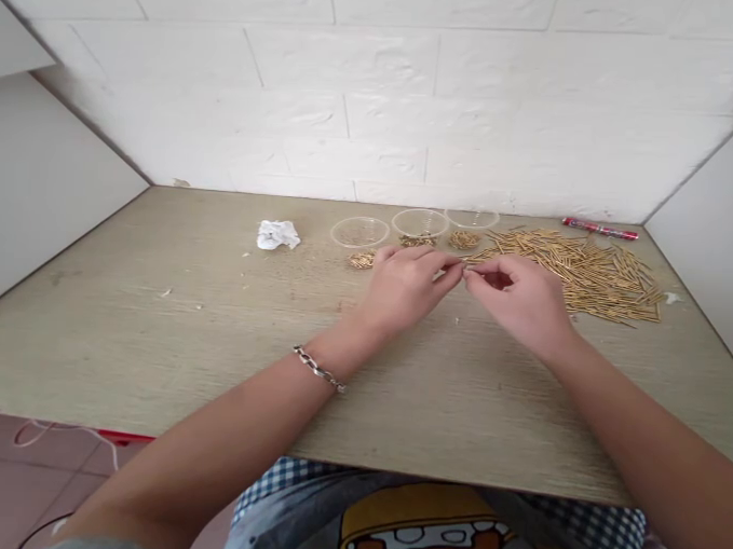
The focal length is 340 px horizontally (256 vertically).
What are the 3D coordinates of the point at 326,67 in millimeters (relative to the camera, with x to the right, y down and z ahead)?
(-45, -296, 344)

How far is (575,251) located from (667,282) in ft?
0.36

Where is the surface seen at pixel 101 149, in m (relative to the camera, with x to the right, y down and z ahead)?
(-0.506, -0.317, 0.671)

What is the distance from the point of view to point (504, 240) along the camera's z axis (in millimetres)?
450

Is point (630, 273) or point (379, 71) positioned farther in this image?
point (630, 273)

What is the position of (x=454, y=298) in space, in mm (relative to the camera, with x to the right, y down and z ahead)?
(102, 35, 395)

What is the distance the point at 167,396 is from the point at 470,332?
0.28m

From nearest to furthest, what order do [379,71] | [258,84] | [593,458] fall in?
[593,458], [379,71], [258,84]

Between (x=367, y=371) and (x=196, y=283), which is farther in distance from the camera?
(x=196, y=283)

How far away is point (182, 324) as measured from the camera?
0.39 m

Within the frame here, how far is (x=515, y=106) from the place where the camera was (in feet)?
1.12

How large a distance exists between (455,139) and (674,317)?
0.36 meters

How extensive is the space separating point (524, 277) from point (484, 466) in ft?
0.62

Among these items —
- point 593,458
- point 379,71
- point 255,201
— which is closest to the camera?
point 593,458

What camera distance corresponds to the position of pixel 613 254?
423 millimetres

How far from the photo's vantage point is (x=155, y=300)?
0.41m

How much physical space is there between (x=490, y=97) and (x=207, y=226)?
43.3 centimetres

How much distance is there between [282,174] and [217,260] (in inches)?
7.74

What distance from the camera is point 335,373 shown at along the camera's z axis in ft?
0.92

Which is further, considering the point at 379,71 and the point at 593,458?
the point at 379,71

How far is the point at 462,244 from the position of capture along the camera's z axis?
0.44 metres

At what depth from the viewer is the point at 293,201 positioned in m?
0.55

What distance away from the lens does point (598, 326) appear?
0.35 meters
